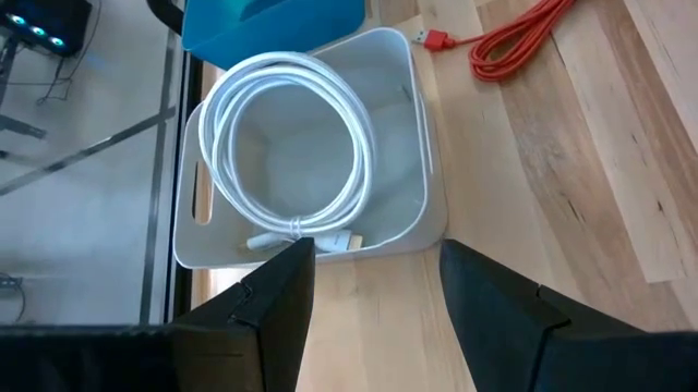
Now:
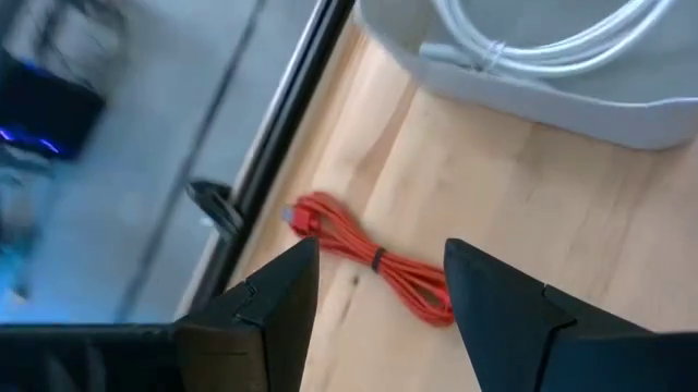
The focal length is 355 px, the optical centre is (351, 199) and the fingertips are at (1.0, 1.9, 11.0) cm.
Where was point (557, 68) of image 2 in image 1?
[341, 220]
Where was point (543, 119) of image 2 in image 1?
[354, 257]
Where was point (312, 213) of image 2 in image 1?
out of view
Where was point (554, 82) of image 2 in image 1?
[349, 227]
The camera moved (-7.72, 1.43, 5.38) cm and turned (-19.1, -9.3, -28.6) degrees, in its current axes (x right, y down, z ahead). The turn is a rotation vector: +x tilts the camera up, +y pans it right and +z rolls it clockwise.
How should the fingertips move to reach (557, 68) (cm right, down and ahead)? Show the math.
Match in image 1: (341, 220)
Lens distortion: small
Corrected for the turn = (341, 220) rotated by (19.1, 9.3, 28.6) degrees = (419, 111)
Disparity in x = 419 - 557 = -138 px
Pixels from centre = 419 - 351 = 68 px
Depth = (focal length * move right - pixels from centre * move ahead) / disparity = (355 * (-7.72) - 68 * 5.38) / (-138) = (-2740.6 - 365.84) / (-138) = -3106.44 / (-138) = 22.5 cm
Right of the camera ~ 13.3 cm
Down from the camera ~ -8.5 cm
From the fingertips = (right, down, depth) - fingertips = (13.3, -8.5, 22.5) - (1.0, 1.9, 11.0) = (12.3, -10.4, 11.5) cm
Between the fingers? no
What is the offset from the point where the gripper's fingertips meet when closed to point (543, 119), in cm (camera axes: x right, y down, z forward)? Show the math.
Match in image 1: (354, 257)
Lens distortion: small
Corrected for the turn = (354, 257) rotated by (19.1, 9.3, 28.6) degrees = (411, 151)
Disparity in x = 411 - 543 = -132 px
Pixels from centre = 411 - 351 = 60 px
Depth = (focal length * move right - pixels from centre * move ahead) / disparity = (355 * (-7.72) - 60 * 5.38) / (-132) = (-2740.6 - 322.8) / (-132) = -3063.4 / (-132) = 23.2 cm
Right of the camera ~ 12.7 cm
Down from the camera ~ -5.3 cm
From the fingertips = (right, down, depth) - fingertips = (12.7, -5.3, 23.2) - (1.0, 1.9, 11.0) = (11.7, -7.2, 12.2) cm
Between the fingers? no
